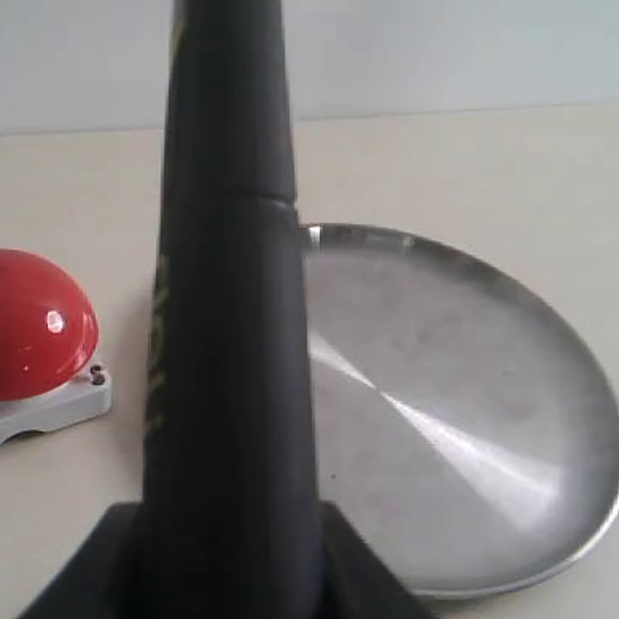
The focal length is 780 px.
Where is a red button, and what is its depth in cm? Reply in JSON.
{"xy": [0, 327], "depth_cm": 37.4}
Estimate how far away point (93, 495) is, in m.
0.389
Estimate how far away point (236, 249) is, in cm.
10.4
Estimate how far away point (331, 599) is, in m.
0.089
